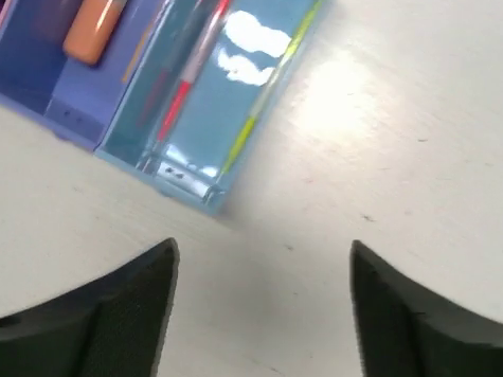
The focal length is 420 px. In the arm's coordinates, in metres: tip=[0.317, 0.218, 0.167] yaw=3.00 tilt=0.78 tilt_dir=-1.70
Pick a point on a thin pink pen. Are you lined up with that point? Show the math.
Thin pink pen: at (195, 54)
Where the gripper would land if lowered straight down: (273, 203)
Error right in the image ≈ -0.054 m
Error up in the image ≈ 0.103 m
Image right, in the arm's axes = (cos(yaw), sin(yaw)) = (cos(3.00), sin(3.00)) = (-0.990, 0.141)
Image up, in the arm's axes = (-sin(yaw), cos(yaw)) = (-0.141, -0.990)
Move = error right × image right + error up × image up = -0.054 × (-0.990, 0.141) + 0.103 × (-0.141, -0.990) = (0.039, -0.110) m
Goal = tip + move = (0.317, 0.218) + (0.039, -0.110) = (0.356, 0.108) m
Distance to move = √(0.039² + (-0.110)²) = 0.117 m
Lined up (within 0.02 m)? 0.117 ≥ 0.02, so no
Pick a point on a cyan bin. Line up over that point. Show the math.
Cyan bin: at (258, 60)
Where the gripper would land if lowered straight down: (273, 203)
Error right in the image ≈ -0.010 m
Error up in the image ≈ 0.100 m
Image right, in the arm's axes = (cos(yaw), sin(yaw)) = (cos(3.00), sin(3.00)) = (-0.990, 0.141)
Image up, in the arm's axes = (-sin(yaw), cos(yaw)) = (-0.141, -0.990)
Move = error right × image right + error up × image up = -0.010 × (-0.990, 0.141) + 0.100 × (-0.141, -0.990) = (-0.004, -0.100) m
Goal = tip + move = (0.317, 0.218) + (-0.004, -0.100) = (0.313, 0.118) m
Distance to move = √((-0.004)² + (-0.100)²) = 0.100 m
Lined up already (within 0.02 m)? 0.100 ≥ 0.02, so no
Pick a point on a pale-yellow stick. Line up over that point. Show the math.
Pale-yellow stick: at (271, 84)
Where the gripper would land if lowered straight down: (273, 203)
Error right in the image ≈ -0.002 m
Error up in the image ≈ 0.084 m
Image right, in the arm's axes = (cos(yaw), sin(yaw)) = (cos(3.00), sin(3.00)) = (-0.990, 0.141)
Image up, in the arm's axes = (-sin(yaw), cos(yaw)) = (-0.141, -0.990)
Move = error right × image right + error up × image up = -0.002 × (-0.990, 0.141) + 0.084 × (-0.141, -0.990) = (-0.010, -0.083) m
Goal = tip + move = (0.317, 0.218) + (-0.010, -0.083) = (0.307, 0.135) m
Distance to move = √((-0.010)² + (-0.083)²) = 0.084 m
Lined up already (within 0.02 m)? 0.084 ≥ 0.02, so no
